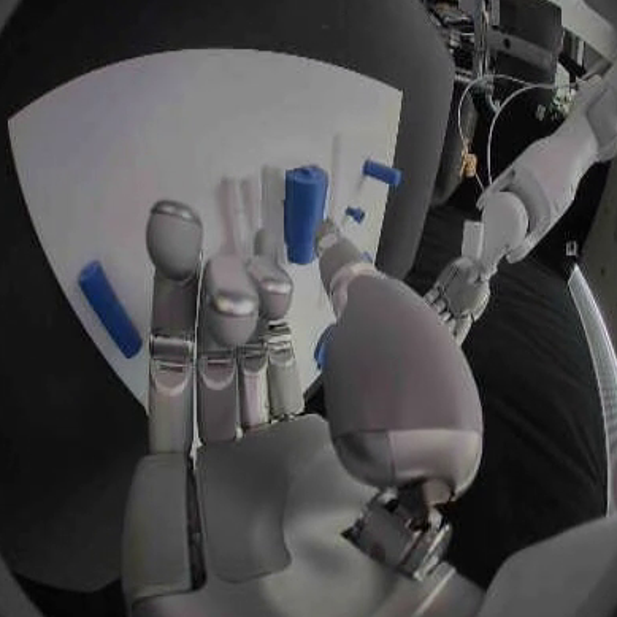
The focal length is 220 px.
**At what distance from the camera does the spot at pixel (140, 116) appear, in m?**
That's 0.069 metres.

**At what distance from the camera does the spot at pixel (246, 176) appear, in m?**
That's 0.130 metres.

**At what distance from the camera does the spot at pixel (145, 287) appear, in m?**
That's 0.109 metres.

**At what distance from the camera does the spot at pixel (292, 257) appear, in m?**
That's 0.169 metres.

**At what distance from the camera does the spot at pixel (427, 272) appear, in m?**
That's 1.423 metres.

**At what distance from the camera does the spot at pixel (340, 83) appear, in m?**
That's 0.147 metres.

